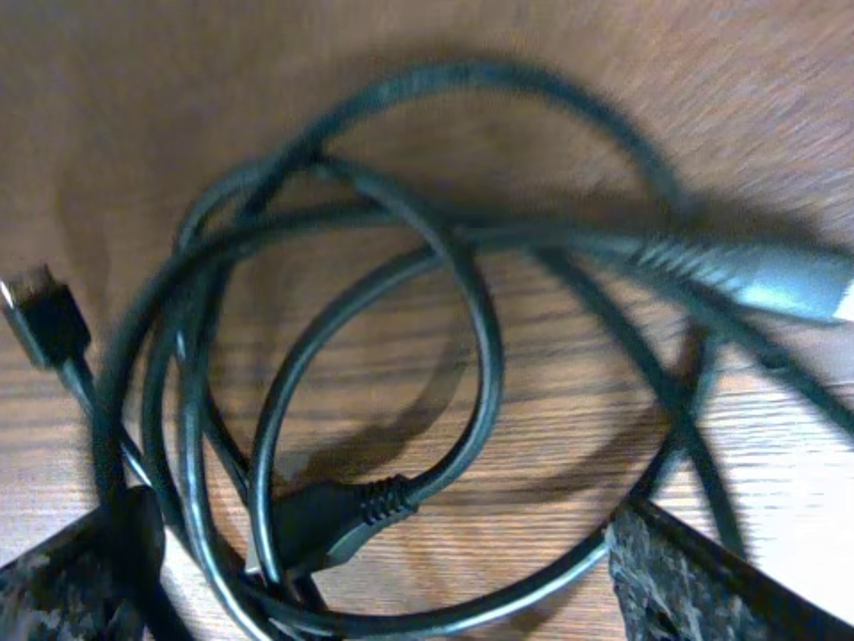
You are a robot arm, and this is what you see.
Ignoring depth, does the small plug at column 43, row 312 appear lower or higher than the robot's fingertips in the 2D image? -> Higher
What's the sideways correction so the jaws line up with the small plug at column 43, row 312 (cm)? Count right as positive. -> -9.1
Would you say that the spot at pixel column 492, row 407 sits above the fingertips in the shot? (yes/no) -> Yes
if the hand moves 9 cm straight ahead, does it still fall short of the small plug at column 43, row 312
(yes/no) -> No
